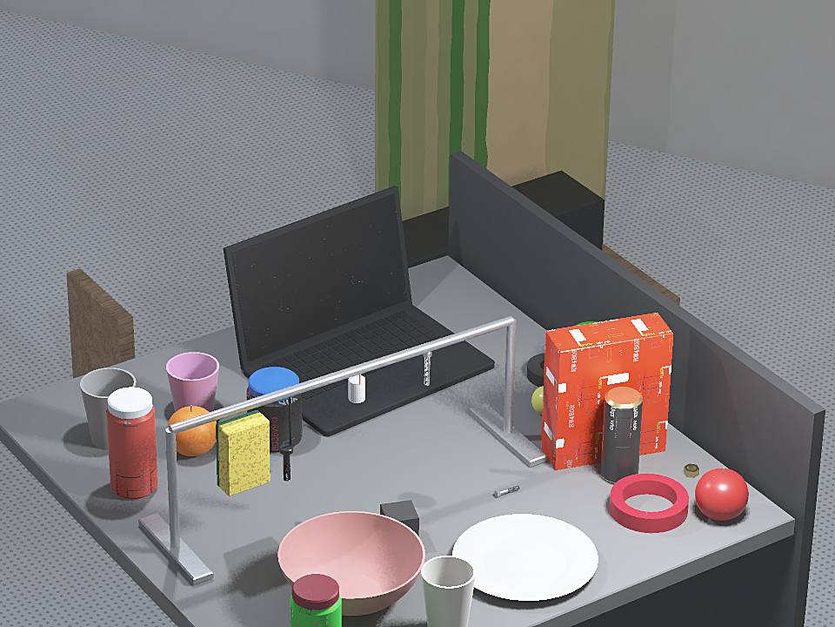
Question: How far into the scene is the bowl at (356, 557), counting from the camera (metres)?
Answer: Looking through the camera, the bowl at (356, 557) is about 3.85 m away.

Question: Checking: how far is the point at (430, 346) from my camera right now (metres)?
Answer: The range from the camera to the point at (430, 346) is 3.96 m.

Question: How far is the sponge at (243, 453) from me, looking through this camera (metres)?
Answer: The estimated depth of the sponge at (243, 453) from the camera is 3.83 m.

